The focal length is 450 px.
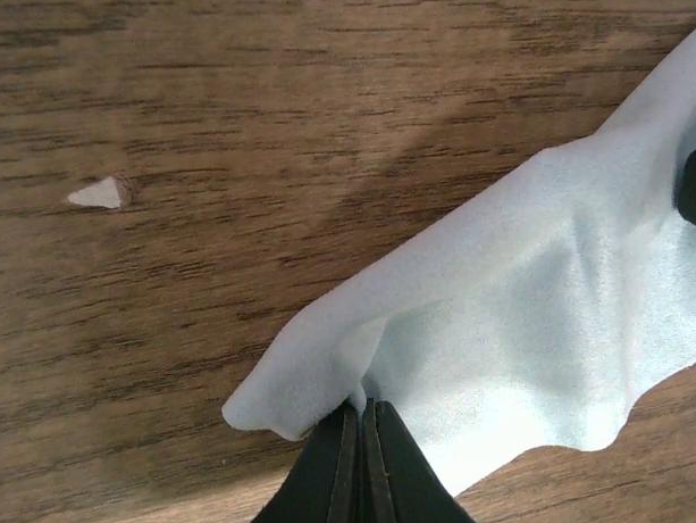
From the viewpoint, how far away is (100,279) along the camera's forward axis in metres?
0.079

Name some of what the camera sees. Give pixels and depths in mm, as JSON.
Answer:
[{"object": "blue cloth", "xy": [535, 284], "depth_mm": 93}]

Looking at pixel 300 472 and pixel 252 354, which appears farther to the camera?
pixel 252 354

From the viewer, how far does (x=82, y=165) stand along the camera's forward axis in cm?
7.4

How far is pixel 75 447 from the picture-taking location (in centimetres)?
8.5

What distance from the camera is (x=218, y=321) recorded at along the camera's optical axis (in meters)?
0.085

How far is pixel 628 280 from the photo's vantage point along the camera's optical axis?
0.324ft

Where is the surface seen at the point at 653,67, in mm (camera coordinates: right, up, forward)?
(65, 41, 92)

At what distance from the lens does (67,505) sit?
0.287 feet

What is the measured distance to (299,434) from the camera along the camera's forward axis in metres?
0.087

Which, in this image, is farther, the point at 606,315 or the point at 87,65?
the point at 606,315

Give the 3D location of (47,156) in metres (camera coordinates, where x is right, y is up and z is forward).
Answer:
(-0.049, 0.017, 0.072)

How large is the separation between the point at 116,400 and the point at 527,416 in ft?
0.293

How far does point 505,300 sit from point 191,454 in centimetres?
7.2

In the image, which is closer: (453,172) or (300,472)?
(300,472)

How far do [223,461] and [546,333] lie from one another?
7.5 cm

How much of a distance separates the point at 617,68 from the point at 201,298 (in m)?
0.096

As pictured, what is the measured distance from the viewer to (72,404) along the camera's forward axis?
0.083 metres
